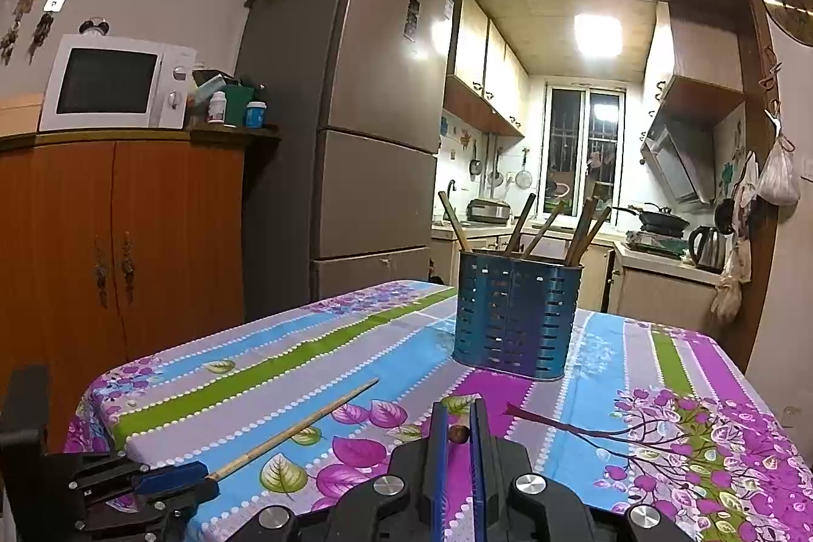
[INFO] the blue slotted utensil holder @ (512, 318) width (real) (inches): 5.6
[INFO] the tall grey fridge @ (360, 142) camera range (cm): 94.5
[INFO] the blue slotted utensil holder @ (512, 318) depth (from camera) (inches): 17.1
